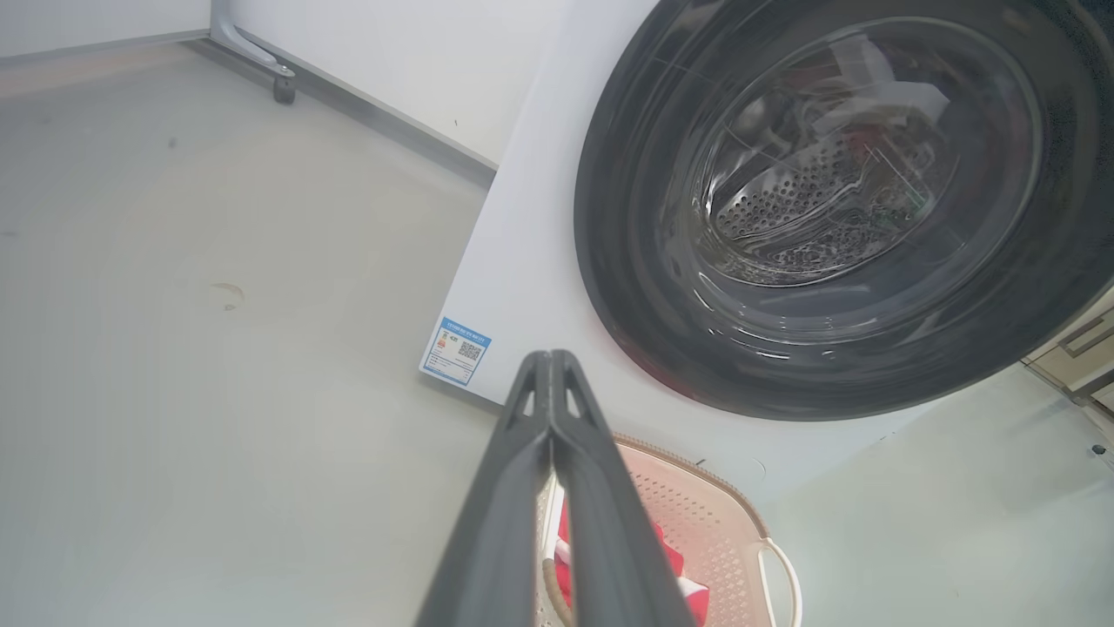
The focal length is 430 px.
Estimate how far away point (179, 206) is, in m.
0.648
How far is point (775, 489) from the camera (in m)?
0.675
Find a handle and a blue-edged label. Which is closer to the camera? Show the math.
Handle: pixel (771, 547), depth ≈ 51.3 cm
Blue-edged label: pixel (458, 349), depth ≈ 57.8 cm
Comparison: 51.3 < 57.8
Answer: handle
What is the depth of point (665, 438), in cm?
62.8
